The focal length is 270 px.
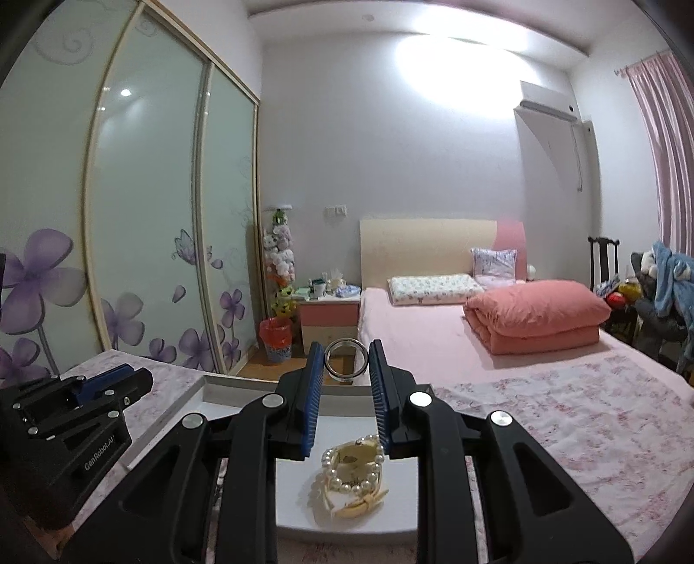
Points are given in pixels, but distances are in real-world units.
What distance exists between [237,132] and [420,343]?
1.969m

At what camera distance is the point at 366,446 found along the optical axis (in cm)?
21.5

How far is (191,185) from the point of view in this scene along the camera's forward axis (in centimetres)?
130.6

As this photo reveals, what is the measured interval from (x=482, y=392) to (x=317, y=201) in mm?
2066

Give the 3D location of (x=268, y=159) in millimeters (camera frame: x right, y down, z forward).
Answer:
(-695, -1087, 2138)

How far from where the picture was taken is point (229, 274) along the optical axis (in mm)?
1764

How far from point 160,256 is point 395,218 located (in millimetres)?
1731

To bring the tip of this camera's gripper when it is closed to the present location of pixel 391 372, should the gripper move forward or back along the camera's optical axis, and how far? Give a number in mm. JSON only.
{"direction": "back", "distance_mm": 32}

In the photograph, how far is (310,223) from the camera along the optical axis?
7.238 feet

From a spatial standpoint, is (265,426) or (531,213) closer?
(265,426)

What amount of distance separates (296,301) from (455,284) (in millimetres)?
1171

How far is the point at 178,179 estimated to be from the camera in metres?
1.180

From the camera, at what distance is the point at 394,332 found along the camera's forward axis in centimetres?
133.9

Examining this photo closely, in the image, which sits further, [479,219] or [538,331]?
[479,219]

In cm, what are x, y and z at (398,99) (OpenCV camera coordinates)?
(46.3, -161.6, 194.1)

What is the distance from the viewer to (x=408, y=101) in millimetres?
1937

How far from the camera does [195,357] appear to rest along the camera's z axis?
4.409 ft

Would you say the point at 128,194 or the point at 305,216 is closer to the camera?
the point at 128,194

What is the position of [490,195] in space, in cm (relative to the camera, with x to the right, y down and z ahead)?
(126.2, -75.9, 201.4)

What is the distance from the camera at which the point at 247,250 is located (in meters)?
2.052

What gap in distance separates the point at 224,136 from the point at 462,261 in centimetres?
208.0

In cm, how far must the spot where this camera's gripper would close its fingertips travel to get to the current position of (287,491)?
18.3

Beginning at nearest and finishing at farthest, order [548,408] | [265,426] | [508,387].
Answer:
[265,426] < [548,408] < [508,387]

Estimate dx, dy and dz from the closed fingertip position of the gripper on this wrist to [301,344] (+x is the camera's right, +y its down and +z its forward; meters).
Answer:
(-0.365, 0.471, 1.992)

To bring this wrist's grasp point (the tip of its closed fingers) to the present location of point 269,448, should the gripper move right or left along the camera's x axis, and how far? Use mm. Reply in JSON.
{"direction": "left", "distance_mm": 23}

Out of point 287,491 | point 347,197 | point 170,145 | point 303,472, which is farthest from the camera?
point 347,197

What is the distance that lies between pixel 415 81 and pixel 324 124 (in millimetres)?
957
